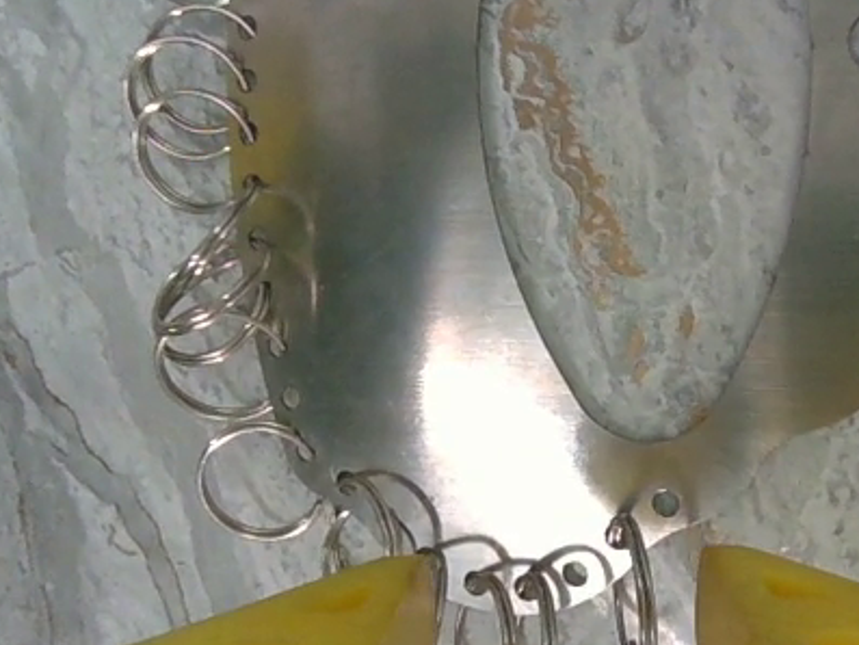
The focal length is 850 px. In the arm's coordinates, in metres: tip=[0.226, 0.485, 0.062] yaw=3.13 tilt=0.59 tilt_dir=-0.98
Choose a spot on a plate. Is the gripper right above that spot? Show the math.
Plate: pixel (381, 76)
Going straight down, the gripper lands at: (657, 504)
Offset right in the image ≈ -0.046 m
Offset up in the image ≈ 0.071 m
Image right, in the arm's axes = (cos(yaw), sin(yaw)) = (cos(3.13), sin(3.13)) = (-1.000, 0.012)
Image up, in the arm's axes = (-sin(yaw), cos(yaw)) = (-0.012, -1.000)
Move = offset right * image right + offset up * image up = -0.046 * (-1.000, 0.012) + 0.071 * (-0.012, -1.000) = (0.045, -0.072) m
New position = tip + move = (0.226, 0.485) + (0.045, -0.072) = (0.271, 0.413) m
Length of the move = sqrt(0.045^2 + (-0.072)^2) = 0.085 m
Lined up (within 0.02 m)? 0.085 >= 0.02, so no
